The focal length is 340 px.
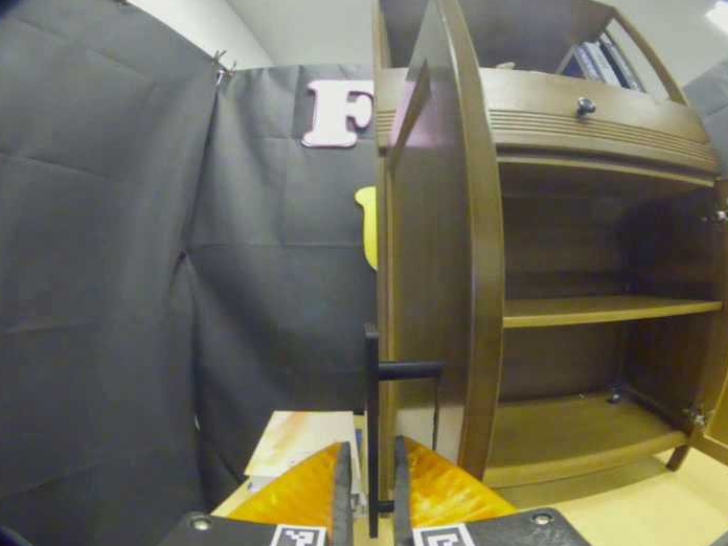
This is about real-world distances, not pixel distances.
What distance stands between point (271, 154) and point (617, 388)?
131.5 centimetres

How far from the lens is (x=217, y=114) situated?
3.278 feet

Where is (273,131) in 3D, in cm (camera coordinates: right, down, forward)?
(-31.4, -55.9, 103.8)

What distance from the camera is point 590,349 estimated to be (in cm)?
68.4

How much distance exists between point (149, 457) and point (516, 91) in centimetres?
116.4

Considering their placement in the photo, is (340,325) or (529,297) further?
(340,325)

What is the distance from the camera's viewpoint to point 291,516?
7.0cm

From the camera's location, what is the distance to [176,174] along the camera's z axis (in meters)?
0.840

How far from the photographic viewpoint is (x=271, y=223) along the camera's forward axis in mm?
983

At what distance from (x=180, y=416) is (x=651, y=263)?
1272mm

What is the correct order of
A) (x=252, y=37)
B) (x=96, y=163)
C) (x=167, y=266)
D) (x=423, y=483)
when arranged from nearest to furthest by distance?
(x=423, y=483)
(x=96, y=163)
(x=167, y=266)
(x=252, y=37)

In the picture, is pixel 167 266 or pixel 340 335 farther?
pixel 340 335

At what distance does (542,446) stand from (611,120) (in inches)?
25.45

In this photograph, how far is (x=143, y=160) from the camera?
0.721 m

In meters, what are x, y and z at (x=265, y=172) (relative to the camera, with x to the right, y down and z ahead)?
(-0.319, -0.371, 1.005)

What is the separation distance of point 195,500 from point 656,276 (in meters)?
1.398

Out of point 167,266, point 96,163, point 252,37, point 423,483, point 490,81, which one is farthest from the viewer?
point 252,37

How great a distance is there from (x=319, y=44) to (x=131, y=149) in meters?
2.178

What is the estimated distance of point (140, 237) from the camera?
71.6 centimetres

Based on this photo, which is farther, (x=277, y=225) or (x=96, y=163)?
(x=277, y=225)

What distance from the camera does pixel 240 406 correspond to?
0.911 meters

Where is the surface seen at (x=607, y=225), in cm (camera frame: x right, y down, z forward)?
(60.2, -13.8, 66.4)

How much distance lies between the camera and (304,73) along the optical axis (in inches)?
43.72
